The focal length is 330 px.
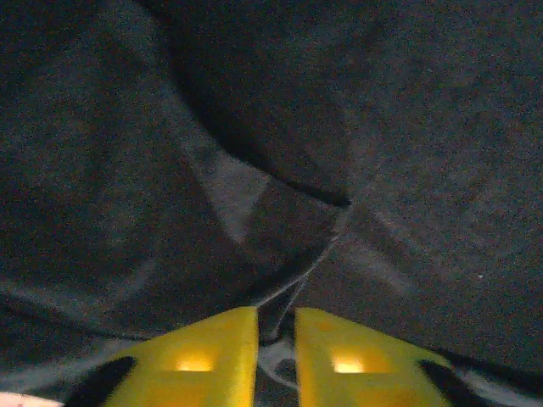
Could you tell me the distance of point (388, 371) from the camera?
6.1 cm

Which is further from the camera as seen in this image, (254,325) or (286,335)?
(286,335)

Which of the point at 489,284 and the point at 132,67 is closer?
the point at 132,67

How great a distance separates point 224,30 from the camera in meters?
0.162

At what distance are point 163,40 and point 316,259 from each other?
0.460 feet

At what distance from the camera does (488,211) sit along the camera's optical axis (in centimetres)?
20.2

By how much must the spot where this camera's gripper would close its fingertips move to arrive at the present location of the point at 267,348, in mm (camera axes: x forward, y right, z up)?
(105, -4, -53)

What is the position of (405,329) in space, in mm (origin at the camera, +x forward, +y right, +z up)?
(213, 87, -82)

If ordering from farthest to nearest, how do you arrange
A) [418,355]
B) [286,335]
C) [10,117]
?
1. [286,335]
2. [10,117]
3. [418,355]

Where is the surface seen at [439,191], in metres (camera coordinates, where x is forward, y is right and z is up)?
(0.195, 0.100, 0.007)

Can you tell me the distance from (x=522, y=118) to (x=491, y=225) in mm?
66

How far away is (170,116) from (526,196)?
21.6 centimetres

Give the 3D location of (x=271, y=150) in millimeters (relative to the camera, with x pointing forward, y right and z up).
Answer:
(176, 0, 28)

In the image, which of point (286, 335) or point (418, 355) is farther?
point (286, 335)

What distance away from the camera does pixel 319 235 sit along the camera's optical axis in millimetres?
189

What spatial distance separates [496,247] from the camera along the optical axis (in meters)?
0.209

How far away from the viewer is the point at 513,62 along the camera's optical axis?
0.603ft

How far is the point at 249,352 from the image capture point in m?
0.071

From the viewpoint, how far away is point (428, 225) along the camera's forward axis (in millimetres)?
199

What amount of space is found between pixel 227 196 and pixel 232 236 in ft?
0.075

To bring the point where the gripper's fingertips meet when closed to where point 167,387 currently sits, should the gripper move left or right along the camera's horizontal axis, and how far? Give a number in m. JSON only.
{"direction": "left", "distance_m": 0.019}

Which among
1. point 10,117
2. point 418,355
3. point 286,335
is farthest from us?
point 286,335

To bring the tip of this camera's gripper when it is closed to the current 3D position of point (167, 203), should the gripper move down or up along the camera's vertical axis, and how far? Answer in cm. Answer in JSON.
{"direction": "up", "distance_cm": 3.4}

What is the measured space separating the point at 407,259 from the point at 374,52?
0.399 ft

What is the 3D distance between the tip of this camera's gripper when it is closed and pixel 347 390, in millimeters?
39

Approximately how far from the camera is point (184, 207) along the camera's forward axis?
175 mm

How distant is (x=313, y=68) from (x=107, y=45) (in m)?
0.100
